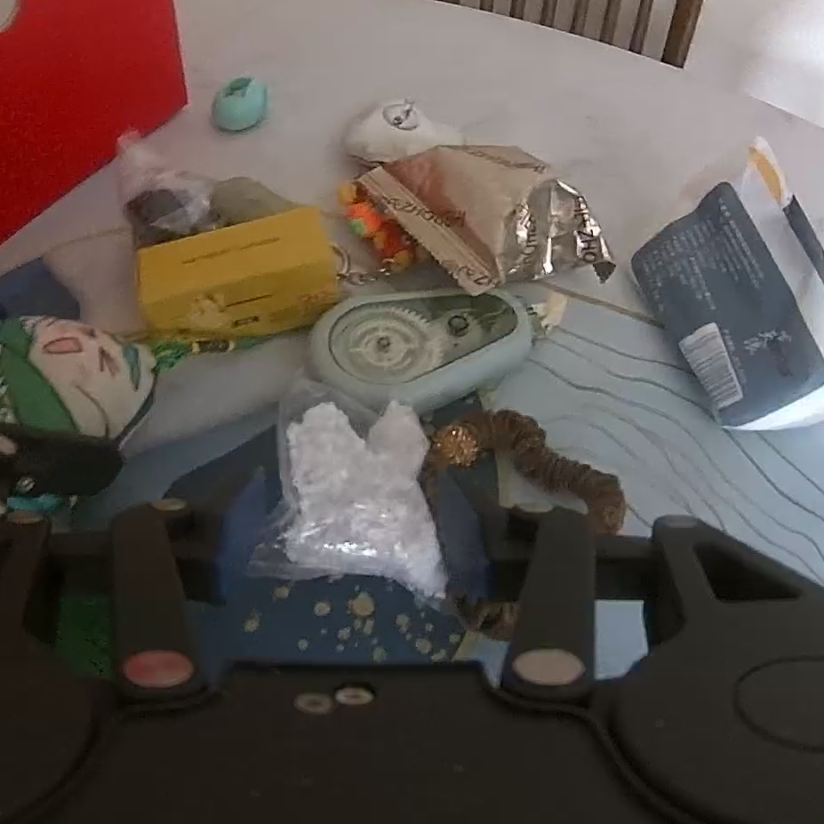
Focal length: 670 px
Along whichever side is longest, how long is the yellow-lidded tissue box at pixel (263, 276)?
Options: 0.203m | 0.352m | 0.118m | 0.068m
0.068m
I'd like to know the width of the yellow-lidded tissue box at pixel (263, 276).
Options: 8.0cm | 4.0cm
4.0cm
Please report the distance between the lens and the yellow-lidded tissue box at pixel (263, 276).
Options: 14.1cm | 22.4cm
22.4cm
